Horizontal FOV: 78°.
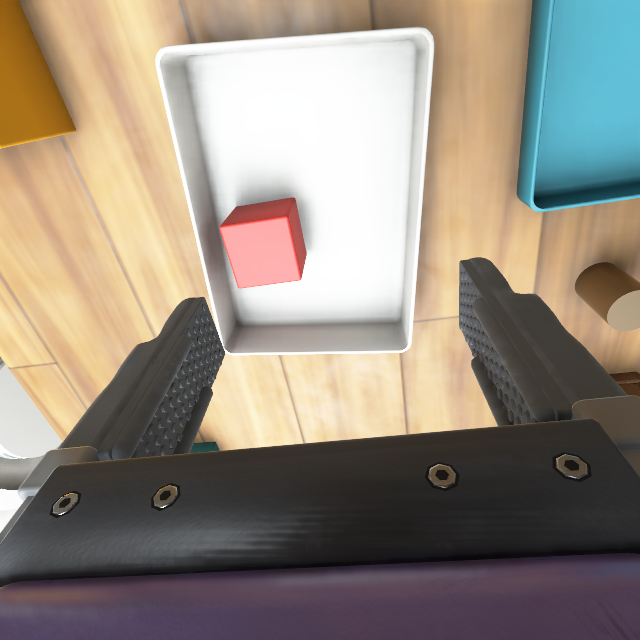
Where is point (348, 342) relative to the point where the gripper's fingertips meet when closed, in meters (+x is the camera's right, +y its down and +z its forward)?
(0.020, 0.023, 0.189)

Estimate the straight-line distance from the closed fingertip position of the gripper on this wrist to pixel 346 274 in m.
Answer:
0.197

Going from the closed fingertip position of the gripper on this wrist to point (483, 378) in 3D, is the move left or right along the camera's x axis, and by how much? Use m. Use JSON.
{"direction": "right", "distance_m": 0.045}

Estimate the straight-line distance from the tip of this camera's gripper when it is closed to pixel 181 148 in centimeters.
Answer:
17.8

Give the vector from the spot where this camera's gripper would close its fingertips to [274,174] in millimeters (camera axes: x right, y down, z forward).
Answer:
(-40, -108, 151)

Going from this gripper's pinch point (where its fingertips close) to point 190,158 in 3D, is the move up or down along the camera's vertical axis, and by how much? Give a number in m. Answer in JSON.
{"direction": "up", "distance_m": 0.107}

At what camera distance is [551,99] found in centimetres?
26.9

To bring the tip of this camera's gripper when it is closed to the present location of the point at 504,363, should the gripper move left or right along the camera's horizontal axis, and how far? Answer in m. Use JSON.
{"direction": "right", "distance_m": 0.040}

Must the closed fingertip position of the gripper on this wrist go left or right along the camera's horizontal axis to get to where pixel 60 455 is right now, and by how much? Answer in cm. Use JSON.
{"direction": "left", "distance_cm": 6.2}

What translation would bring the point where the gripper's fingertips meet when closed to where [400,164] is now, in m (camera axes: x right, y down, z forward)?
(0.055, -0.113, 0.143)

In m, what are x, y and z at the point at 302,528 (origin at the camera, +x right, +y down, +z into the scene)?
(-0.002, 0.029, 0.055)

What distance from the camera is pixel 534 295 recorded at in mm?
112

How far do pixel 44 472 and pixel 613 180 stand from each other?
37.2 cm

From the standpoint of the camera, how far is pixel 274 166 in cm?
30.2

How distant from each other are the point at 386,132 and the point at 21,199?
0.301 m

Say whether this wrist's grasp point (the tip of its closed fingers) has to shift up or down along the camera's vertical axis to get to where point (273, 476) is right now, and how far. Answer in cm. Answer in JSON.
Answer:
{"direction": "down", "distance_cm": 2.9}

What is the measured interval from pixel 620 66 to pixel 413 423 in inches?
13.66

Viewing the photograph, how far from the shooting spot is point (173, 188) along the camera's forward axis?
31.7 cm

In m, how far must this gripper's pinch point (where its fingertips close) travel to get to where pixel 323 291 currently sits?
0.204

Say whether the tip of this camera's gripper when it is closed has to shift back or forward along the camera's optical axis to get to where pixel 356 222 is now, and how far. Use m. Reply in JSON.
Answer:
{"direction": "forward", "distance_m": 0.168}
